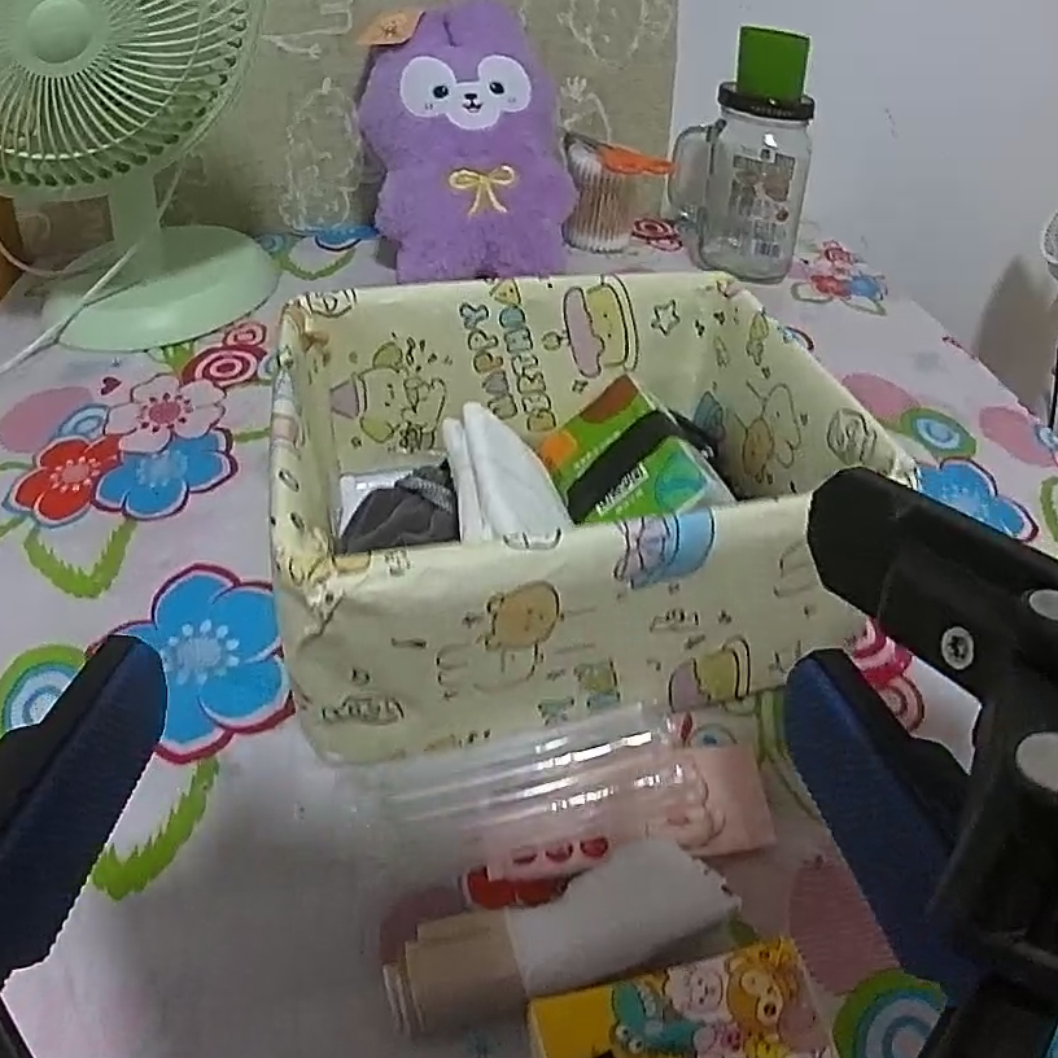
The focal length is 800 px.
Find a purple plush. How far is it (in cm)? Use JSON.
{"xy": [475, 152], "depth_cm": 50.6}
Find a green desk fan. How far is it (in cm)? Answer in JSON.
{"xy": [73, 35], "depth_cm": 32.4}
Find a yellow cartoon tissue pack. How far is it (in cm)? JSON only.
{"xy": [682, 1053], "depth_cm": 14.7}
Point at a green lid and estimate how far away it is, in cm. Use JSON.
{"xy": [774, 65], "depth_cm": 48.5}
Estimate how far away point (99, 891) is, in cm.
19.9
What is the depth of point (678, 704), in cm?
25.4
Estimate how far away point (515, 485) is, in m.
0.273
